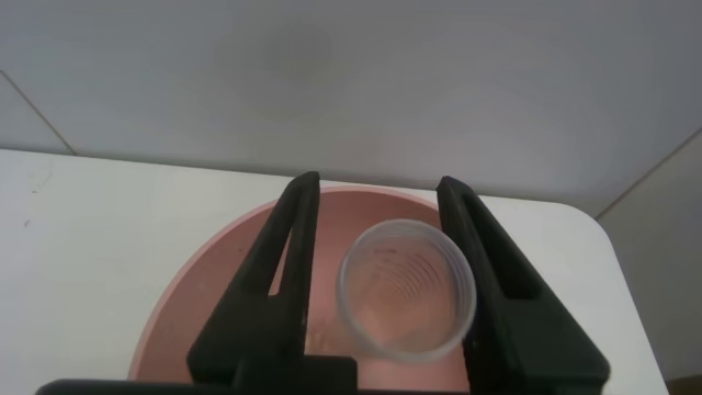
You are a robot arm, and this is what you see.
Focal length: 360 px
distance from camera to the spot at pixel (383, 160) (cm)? It's roughly 23.7 cm from the lens.
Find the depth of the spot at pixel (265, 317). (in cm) About 7.3 cm from the camera.
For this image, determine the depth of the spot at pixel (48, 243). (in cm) That's 21.6 cm.
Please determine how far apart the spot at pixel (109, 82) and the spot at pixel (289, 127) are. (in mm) Close to 104 mm.
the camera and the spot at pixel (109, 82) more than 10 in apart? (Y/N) N
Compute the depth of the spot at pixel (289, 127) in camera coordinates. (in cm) Looks like 22.0 cm.
